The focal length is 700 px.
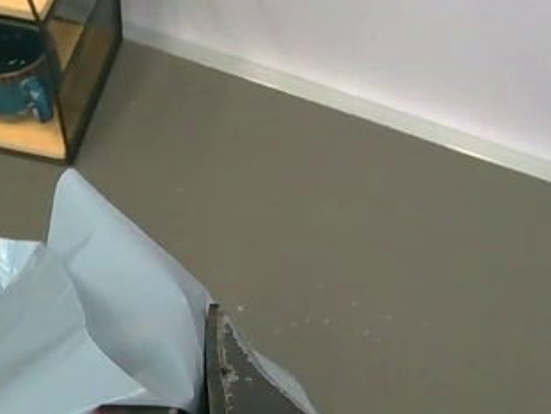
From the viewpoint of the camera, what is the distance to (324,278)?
1.880 ft

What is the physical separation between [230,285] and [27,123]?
22.8 centimetres

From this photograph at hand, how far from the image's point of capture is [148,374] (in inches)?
4.10

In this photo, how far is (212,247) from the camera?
575 mm

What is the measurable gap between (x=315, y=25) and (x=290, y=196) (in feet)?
0.534

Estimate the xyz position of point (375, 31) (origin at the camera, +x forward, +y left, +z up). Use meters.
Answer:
(0.634, -0.088, 0.156)

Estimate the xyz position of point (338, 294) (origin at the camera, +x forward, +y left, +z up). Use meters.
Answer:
(0.567, -0.050, -0.071)

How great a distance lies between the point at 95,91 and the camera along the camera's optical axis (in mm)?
630

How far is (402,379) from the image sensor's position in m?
0.534

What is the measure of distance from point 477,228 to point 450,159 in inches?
2.95

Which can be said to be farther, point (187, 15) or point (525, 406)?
point (187, 15)

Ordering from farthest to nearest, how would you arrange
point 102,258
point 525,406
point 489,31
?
1. point 489,31
2. point 525,406
3. point 102,258

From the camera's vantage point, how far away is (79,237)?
155 millimetres

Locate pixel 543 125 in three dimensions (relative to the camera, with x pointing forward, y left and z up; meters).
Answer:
(0.655, -0.243, 0.074)

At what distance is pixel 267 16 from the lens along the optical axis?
0.659 metres

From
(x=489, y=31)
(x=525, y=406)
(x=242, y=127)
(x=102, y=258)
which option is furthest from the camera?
(x=242, y=127)

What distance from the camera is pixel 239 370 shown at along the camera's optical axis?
0.106 m

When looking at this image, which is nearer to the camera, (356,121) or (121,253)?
(121,253)

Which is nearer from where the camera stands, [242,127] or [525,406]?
[525,406]

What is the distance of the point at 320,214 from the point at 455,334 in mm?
148

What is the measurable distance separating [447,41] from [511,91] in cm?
7.6

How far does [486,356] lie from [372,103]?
0.261 m

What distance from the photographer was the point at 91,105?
624 millimetres
